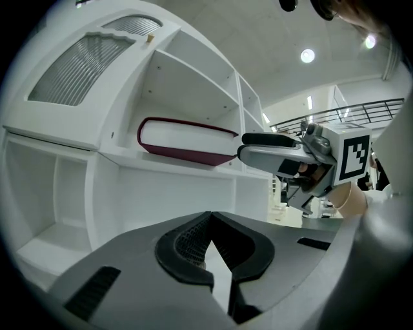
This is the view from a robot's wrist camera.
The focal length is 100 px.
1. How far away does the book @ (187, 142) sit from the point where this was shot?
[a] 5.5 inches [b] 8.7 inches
[a] 5.5 inches
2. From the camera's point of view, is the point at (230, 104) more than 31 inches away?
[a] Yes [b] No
[b] No
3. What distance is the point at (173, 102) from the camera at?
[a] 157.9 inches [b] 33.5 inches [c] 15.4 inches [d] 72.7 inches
[c] 15.4 inches
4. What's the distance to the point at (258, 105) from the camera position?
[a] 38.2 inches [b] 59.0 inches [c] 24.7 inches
[c] 24.7 inches
